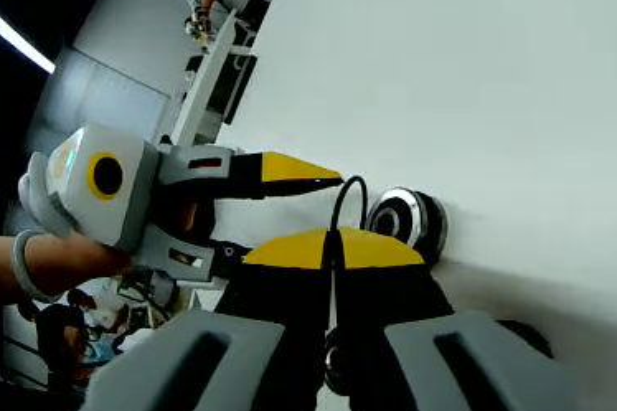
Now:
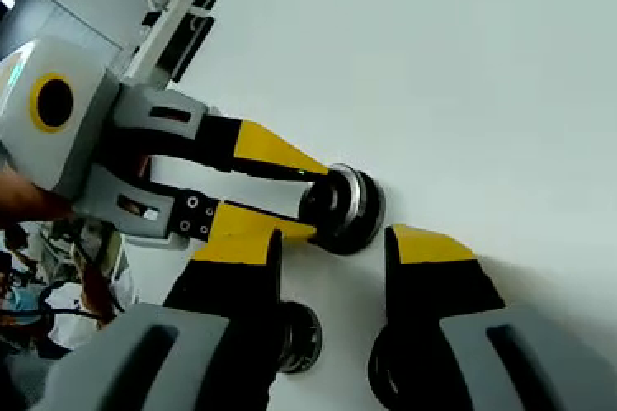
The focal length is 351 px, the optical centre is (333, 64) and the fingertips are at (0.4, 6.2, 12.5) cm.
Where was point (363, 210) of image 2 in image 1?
[425, 230]
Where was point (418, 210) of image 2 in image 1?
[478, 225]
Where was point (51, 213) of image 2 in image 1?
[117, 268]
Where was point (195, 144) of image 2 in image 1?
[230, 181]
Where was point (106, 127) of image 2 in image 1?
[154, 188]
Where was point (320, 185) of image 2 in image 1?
[380, 210]
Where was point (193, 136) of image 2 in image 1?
[227, 174]
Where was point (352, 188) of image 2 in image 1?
[412, 210]
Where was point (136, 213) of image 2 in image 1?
[185, 263]
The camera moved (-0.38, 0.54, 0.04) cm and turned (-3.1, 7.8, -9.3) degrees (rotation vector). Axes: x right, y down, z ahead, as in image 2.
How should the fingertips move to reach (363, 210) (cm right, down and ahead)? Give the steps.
In image 1: (425, 230)
Lens distortion: too large to triangulate
Estimated depth ≈ 14.3 cm
Right of the camera ≈ 1.3 cm
Down from the camera ≈ 6.4 cm
From the fingertips = (right, down, depth) − fingertips = (1.3, 6.4, 14.3) − (0.4, 6.2, 12.5) = (0.9, 0.2, 1.8) cm
If I closed now, would that point be between the fingertips? no
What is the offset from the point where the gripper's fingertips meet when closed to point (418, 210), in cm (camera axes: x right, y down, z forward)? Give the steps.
In image 1: (478, 225)
Lens distortion: too large to triangulate
Estimated depth ≈ 13.9 cm
Right of the camera ≈ 3.7 cm
Down from the camera ≈ 6.3 cm
From the fingertips = (right, down, depth) − fingertips = (3.7, 6.3, 13.9) − (0.4, 6.2, 12.5) = (3.3, 0.1, 1.4) cm
If I closed now, would that point be between the fingertips? maybe
